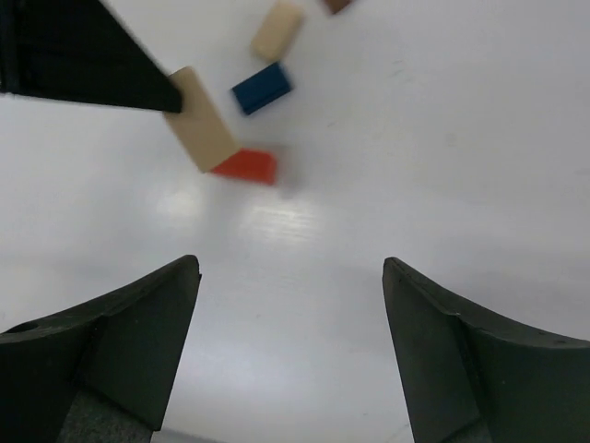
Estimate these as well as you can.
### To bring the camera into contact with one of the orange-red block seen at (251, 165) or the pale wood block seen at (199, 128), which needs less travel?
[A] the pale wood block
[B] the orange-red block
A

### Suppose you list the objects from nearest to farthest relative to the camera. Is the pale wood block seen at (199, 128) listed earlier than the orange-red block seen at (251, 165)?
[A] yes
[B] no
A

